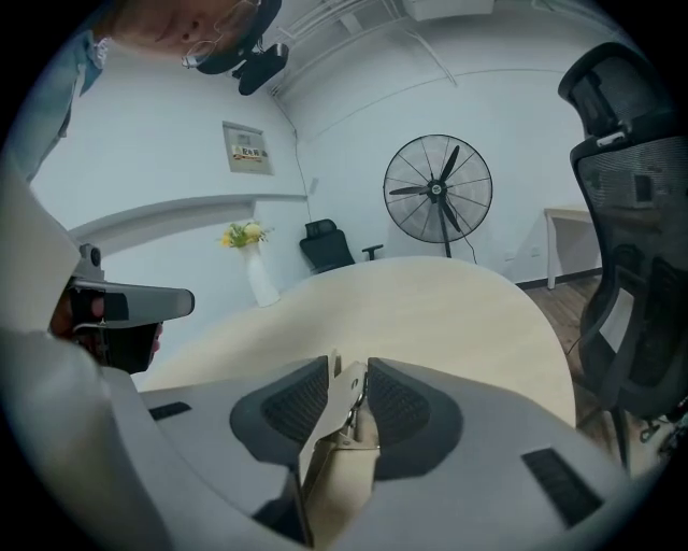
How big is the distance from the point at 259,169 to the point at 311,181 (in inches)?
25.27

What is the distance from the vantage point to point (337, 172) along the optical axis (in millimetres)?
1598

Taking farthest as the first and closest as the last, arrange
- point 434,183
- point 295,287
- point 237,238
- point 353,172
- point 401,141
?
1. point 353,172
2. point 401,141
3. point 434,183
4. point 295,287
5. point 237,238

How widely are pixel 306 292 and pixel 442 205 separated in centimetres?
111.9

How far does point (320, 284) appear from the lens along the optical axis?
0.659 meters

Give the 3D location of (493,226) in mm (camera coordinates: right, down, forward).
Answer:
(1332, -457, 1134)

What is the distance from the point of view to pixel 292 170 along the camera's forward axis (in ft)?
5.159

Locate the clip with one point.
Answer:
(340, 415)

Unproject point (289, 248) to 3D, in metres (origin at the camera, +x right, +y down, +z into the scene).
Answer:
(-0.552, -0.279, 1.504)

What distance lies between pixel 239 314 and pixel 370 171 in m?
1.646

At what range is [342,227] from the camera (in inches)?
71.03

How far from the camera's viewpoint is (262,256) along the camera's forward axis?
1263mm

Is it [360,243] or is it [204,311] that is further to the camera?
[360,243]

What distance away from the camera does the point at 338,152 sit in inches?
59.35

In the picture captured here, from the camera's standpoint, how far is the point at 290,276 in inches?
58.31

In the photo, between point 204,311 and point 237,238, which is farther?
point 204,311

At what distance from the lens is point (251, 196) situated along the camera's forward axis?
1.158 meters

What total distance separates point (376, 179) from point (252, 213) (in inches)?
48.65
